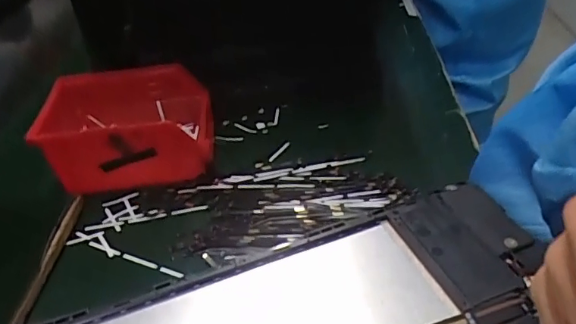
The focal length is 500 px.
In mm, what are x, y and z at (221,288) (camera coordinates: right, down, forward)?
(-25, 47, 186)

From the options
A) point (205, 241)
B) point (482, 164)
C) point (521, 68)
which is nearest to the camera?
point (482, 164)

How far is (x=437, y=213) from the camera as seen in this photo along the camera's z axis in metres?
0.201

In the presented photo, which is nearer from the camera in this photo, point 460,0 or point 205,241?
point 205,241

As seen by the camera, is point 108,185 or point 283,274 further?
point 108,185

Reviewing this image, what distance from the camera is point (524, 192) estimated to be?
27.1 cm

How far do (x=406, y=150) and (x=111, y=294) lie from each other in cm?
49.4

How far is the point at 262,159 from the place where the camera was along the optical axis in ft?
1.554

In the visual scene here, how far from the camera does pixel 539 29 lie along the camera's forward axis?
0.952m

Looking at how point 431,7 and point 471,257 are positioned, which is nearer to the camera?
point 471,257

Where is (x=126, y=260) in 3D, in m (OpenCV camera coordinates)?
(-0.127, 0.077, 0.391)

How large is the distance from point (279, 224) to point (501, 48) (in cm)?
70.6

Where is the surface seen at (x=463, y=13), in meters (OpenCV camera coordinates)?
(0.294, -0.250, 0.833)

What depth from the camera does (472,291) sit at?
6.80 inches

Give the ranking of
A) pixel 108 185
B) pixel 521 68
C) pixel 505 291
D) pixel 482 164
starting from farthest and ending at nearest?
pixel 521 68
pixel 108 185
pixel 482 164
pixel 505 291

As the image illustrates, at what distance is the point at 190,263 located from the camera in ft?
1.246

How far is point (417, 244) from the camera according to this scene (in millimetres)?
192

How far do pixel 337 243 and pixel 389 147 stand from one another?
1.845 feet

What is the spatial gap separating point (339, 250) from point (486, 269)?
0.055 m

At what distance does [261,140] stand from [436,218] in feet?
1.042

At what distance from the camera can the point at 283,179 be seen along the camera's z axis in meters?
0.451

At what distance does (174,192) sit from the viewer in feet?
1.473

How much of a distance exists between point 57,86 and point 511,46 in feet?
2.608
